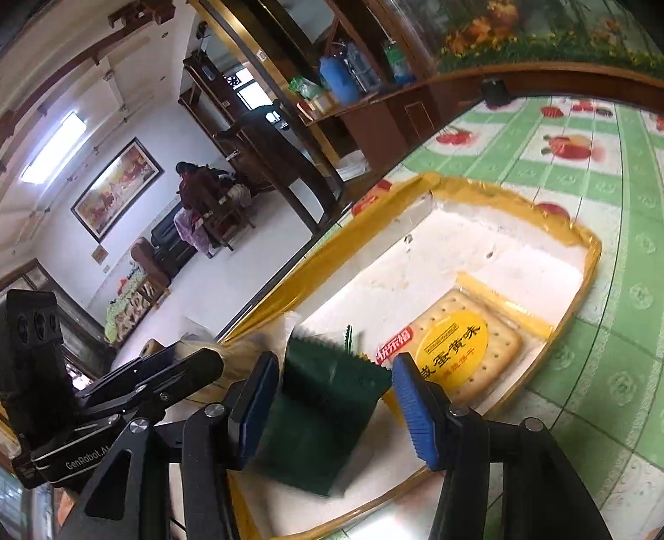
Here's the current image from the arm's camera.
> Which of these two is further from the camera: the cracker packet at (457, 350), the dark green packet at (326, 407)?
the cracker packet
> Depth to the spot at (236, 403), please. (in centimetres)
8 cm
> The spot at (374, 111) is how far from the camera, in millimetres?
1291 mm
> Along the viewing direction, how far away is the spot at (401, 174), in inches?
14 in
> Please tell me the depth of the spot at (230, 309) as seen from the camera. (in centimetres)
208 cm
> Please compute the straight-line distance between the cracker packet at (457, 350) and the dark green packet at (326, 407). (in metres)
0.08 m
